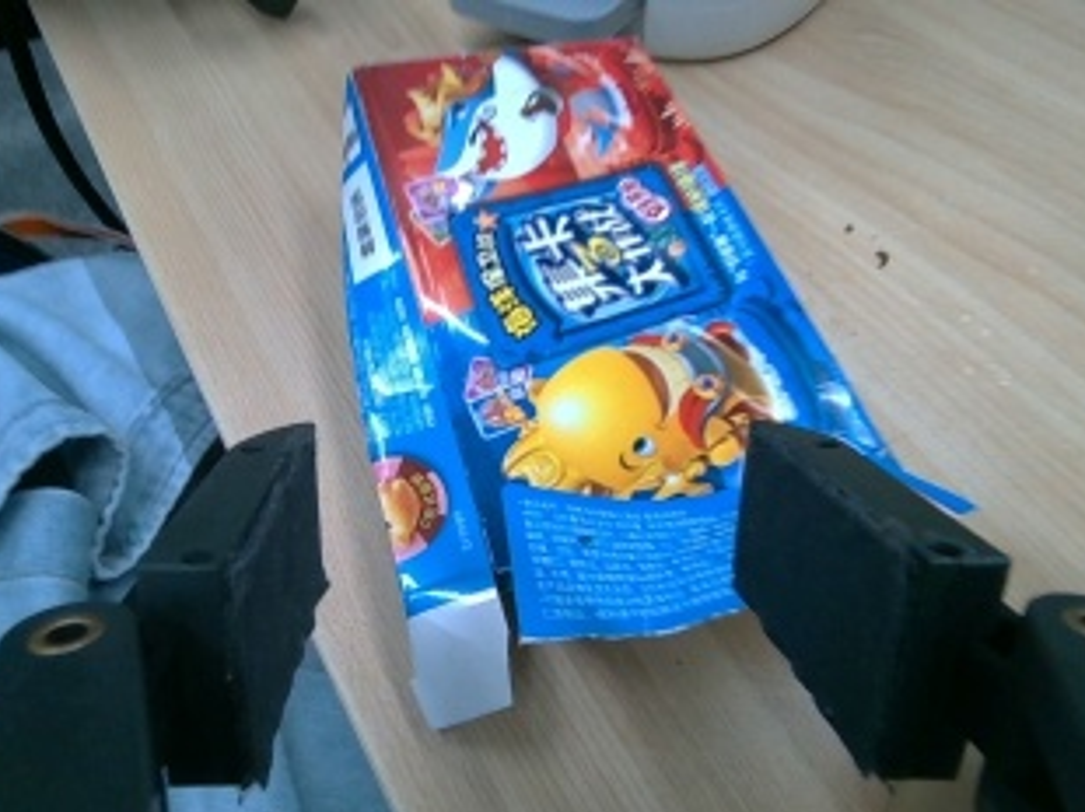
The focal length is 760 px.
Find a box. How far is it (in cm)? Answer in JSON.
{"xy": [582, 323], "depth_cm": 19.4}
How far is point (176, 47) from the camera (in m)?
0.325
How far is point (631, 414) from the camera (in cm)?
17.9
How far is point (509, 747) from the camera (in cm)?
16.8
